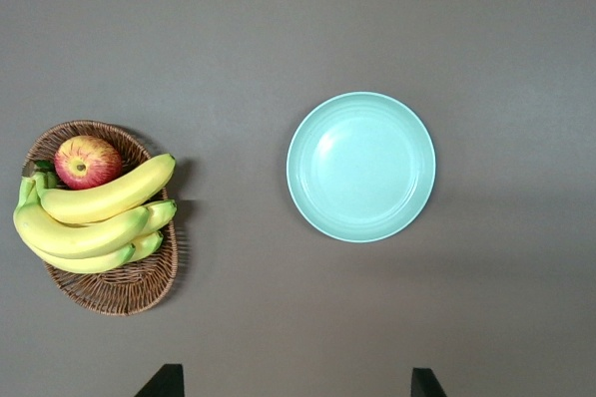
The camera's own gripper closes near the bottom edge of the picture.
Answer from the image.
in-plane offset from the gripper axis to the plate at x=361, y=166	Right: 2.5 in, up: 5.4 in
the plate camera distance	21.1 in
